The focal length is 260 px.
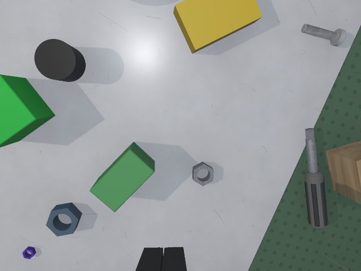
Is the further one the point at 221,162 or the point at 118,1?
the point at 221,162

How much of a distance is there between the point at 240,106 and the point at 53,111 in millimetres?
176

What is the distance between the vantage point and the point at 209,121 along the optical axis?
0.844 feet

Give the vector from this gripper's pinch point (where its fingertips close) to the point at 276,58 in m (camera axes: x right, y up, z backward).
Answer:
(0.100, 0.132, -0.139)

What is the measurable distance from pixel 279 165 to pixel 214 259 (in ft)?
0.394

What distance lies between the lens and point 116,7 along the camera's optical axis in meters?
0.234

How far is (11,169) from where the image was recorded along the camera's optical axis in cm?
24.6

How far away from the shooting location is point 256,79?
0.839 feet

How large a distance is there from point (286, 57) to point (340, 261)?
0.234 m

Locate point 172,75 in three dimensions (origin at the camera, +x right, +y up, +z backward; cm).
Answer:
(-0.7, 5.6, -24.8)

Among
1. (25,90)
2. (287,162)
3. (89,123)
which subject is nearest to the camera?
(25,90)

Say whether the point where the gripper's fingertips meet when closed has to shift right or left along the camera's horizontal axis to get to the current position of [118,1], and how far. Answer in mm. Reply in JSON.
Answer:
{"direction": "left", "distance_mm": 48}

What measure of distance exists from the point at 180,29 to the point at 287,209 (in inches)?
8.38

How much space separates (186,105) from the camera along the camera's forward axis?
253 millimetres

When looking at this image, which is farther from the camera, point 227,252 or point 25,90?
point 227,252

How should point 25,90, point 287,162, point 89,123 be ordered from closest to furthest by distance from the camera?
point 25,90
point 89,123
point 287,162

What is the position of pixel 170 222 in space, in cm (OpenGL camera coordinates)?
(-1.0, -8.8, -26.9)

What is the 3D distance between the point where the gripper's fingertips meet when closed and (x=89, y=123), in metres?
0.168

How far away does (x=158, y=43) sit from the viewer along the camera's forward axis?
24.2 cm

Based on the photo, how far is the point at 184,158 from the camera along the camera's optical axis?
0.260 meters

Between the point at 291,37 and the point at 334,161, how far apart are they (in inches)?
5.08

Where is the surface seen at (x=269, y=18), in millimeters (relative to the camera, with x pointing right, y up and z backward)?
(84, 110, -248)

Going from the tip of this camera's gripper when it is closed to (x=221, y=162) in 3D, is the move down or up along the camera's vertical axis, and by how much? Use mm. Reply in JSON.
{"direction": "up", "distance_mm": 31}

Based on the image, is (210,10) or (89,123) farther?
(89,123)

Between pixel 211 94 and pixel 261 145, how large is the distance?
73 mm

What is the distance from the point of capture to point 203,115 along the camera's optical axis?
25.6 centimetres

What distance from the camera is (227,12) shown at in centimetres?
22.4
